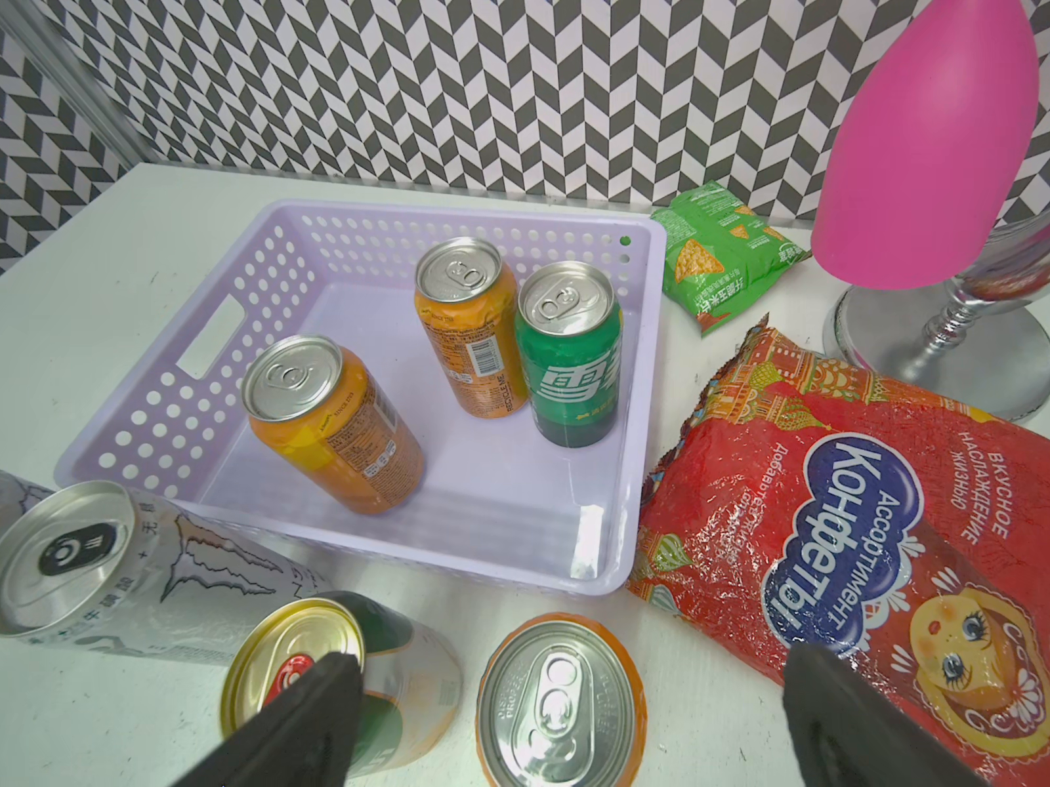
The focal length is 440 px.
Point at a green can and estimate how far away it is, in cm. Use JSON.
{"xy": [566, 304], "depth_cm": 24.5}
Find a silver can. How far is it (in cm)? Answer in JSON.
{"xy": [111, 572], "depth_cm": 15.9}
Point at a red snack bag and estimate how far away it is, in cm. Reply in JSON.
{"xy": [855, 517], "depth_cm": 24.5}
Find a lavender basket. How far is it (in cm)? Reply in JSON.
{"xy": [522, 509], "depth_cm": 30.8}
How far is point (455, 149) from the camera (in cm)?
47.9
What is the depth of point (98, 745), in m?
0.26
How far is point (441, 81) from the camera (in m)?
0.43
